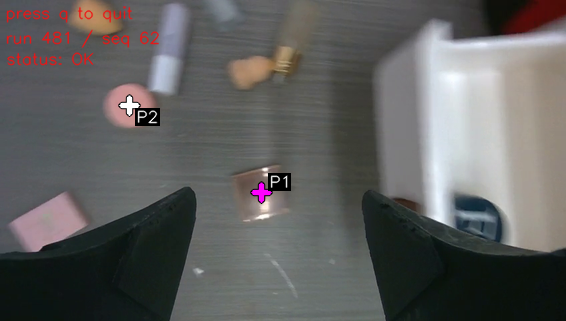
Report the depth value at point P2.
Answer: 366 millimeters
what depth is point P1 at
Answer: 401 millimeters
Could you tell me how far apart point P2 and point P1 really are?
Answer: 205 millimeters
